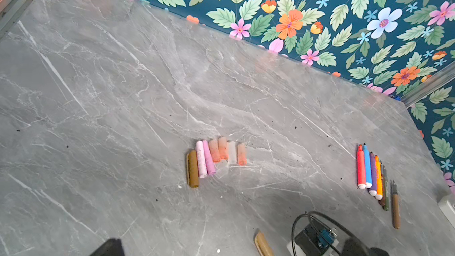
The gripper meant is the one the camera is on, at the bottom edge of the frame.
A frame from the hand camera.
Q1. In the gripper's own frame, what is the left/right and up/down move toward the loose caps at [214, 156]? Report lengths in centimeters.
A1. left 3.1, down 13.6

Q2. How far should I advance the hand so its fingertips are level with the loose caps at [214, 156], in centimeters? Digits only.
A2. 26.5

